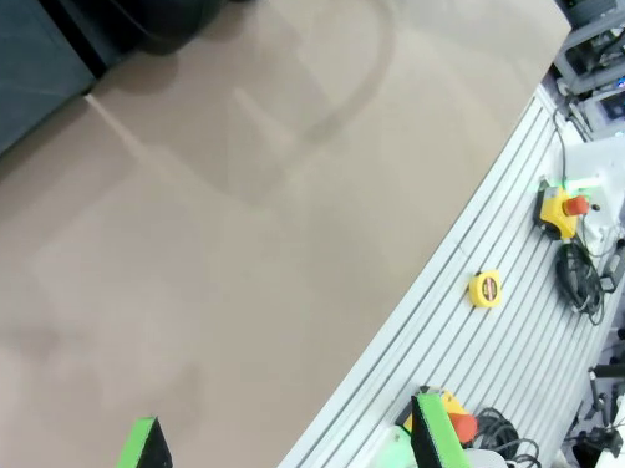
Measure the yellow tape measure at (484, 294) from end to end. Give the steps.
Real size ≈ 6.1 cm
Endpoints: (484, 270), (484, 308)
Apparent size = 308 − 270 = 38 px
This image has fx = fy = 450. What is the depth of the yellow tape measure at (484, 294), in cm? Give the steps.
Depth = focal length × real size / apparent size = 450 × 6.1 / 38 = 72.2 cm
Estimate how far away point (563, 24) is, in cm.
71.4
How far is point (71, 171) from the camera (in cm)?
34.5
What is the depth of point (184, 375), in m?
0.374
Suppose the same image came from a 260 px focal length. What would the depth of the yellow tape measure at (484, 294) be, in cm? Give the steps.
Depth = focal length × real size / apparent size = 260 × 6.1 / 38 = 41.7 cm
